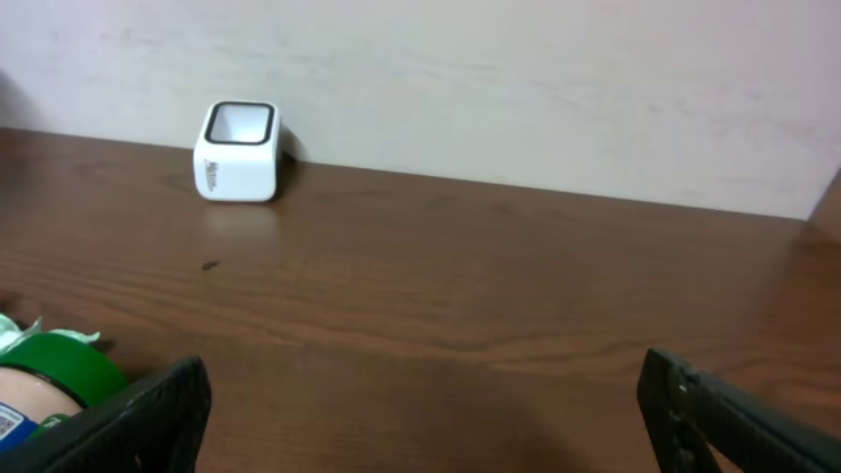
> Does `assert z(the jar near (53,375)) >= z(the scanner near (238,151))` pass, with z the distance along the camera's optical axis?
no
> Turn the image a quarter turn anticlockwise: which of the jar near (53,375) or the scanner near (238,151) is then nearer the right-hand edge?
the jar
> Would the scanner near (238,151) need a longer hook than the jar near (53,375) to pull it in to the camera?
yes
